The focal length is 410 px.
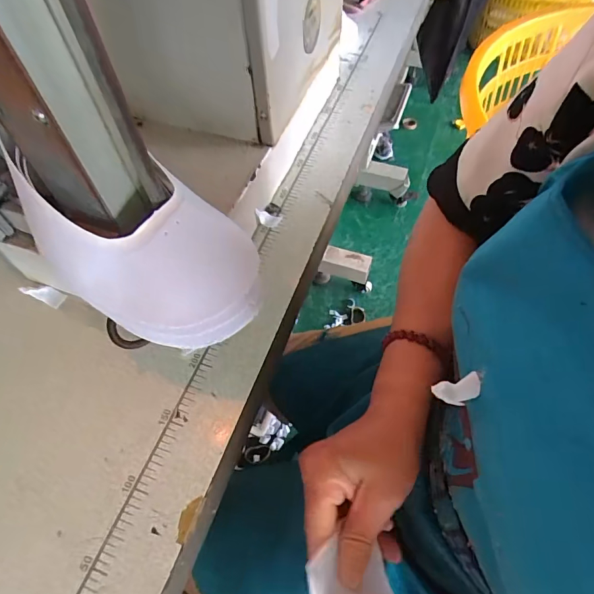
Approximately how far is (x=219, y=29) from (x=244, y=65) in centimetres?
2.9

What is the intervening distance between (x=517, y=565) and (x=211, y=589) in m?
0.328

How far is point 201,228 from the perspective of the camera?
27.2 cm

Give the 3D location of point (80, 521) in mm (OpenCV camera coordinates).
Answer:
(-146, 152, 278)

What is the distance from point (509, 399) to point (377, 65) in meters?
0.508

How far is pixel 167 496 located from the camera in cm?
28.5

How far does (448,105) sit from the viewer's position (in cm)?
159.2

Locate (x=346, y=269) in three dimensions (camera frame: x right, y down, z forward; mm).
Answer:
(137, -77, 1153)

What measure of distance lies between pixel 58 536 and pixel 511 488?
0.280 m

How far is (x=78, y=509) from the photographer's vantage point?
282 mm

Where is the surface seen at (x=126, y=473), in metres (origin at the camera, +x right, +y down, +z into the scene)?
(-0.122, 0.126, 0.293)

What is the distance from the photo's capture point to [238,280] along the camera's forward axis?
0.269m

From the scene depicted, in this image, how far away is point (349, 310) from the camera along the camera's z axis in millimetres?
1205

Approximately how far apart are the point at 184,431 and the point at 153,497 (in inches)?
1.87

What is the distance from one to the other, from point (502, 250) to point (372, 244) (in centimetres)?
111.2

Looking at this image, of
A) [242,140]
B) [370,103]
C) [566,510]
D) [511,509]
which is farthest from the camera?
[370,103]

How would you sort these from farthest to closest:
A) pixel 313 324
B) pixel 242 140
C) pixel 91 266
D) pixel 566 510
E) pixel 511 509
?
1. pixel 313 324
2. pixel 242 140
3. pixel 91 266
4. pixel 511 509
5. pixel 566 510

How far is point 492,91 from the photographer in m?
0.633

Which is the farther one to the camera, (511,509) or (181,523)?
(181,523)

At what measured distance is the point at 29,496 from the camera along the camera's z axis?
0.943 feet

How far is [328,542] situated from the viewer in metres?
0.256

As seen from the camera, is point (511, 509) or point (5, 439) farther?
point (5, 439)

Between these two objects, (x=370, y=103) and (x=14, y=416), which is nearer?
(x=14, y=416)
